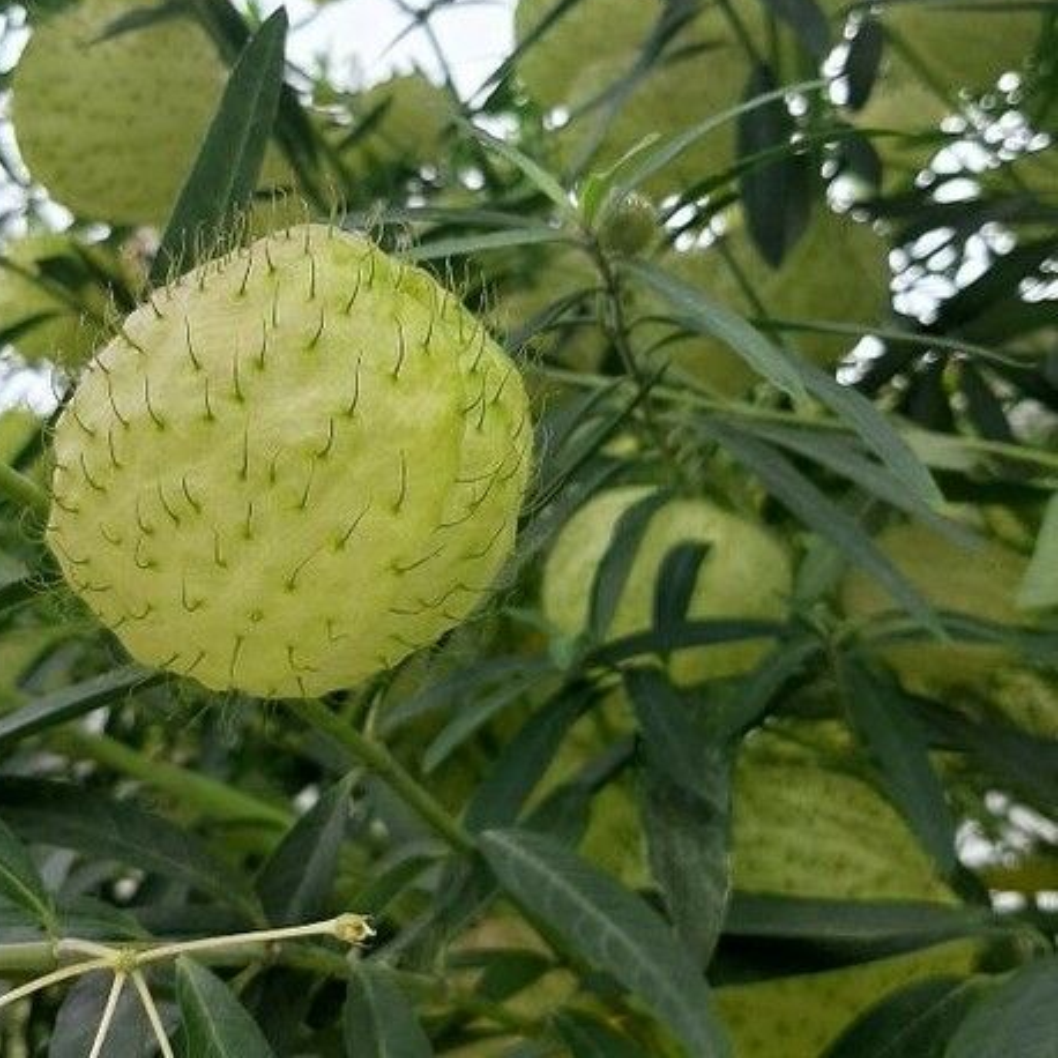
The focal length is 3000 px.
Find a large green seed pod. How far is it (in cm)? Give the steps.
Pixel: (289, 467)
Edge pixels: (82, 597), (493, 343)
Apparent size = sqrt((493 - 82)^2 + (597 - 343)^2) = 483 px
Real size ≈ 5.9 cm
Depth = focal length * real size / apparent size = 3000 * 5.9 / 483 = 36.6 cm
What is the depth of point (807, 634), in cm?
47.4
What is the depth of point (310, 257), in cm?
37.5
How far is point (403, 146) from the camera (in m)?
0.640
